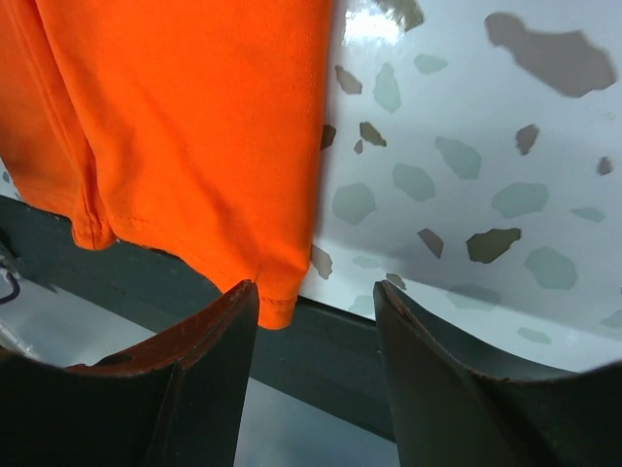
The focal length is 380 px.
The gripper must shift which way to line up with the orange-red t-shirt at (160, 124), left or right?
A) left B) right
Answer: A) left
Along the gripper's pointing direction, would the orange-red t-shirt at (160, 124) lie beyond a 0.1 m advance?
A) Yes B) No
Answer: B) No
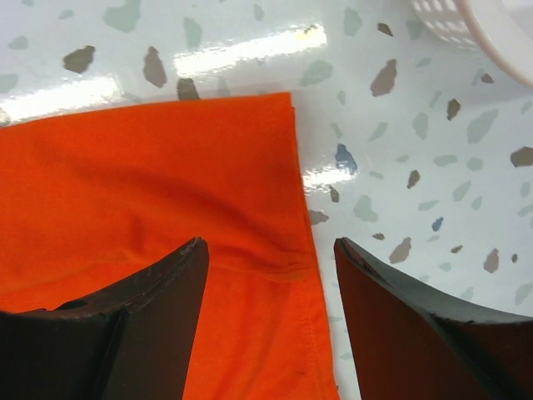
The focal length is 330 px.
The gripper must shift which way to line up with the orange-red cloth at (110, 187), left or right?
A) left B) right
Answer: A) left
Along the gripper's pointing direction, would the orange-red cloth at (110, 187) lie beyond a 0.08 m advance?
A) No B) Yes
Answer: A) No
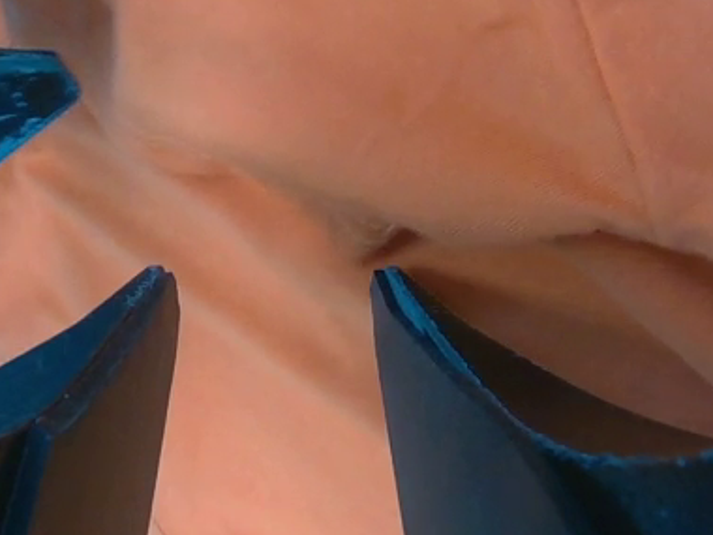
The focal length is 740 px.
The gripper must shift which way to line up with the t-shirt at (486, 10), left or right?
A) right B) left
Answer: A) right
